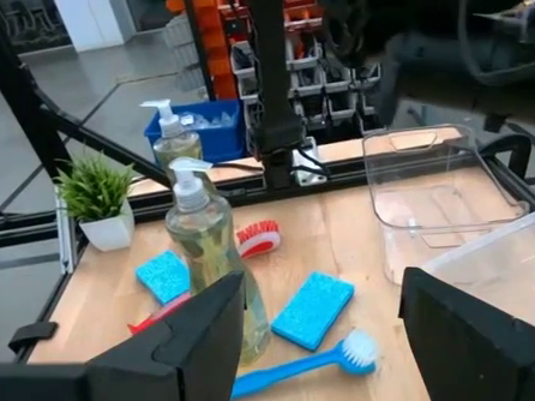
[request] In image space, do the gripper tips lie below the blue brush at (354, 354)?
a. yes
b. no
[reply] b
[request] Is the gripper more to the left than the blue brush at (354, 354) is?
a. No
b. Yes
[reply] b
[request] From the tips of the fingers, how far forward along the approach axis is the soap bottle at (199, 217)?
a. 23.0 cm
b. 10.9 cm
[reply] a
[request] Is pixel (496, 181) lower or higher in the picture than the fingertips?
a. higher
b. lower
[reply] a
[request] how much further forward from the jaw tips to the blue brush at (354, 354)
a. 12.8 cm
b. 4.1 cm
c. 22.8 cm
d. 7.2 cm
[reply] c
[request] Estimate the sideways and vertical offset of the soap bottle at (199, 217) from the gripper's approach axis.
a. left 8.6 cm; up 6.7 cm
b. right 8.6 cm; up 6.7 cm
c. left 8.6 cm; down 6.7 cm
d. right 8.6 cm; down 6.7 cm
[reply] c
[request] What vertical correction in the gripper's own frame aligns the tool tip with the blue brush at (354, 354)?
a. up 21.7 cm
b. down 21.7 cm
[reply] b
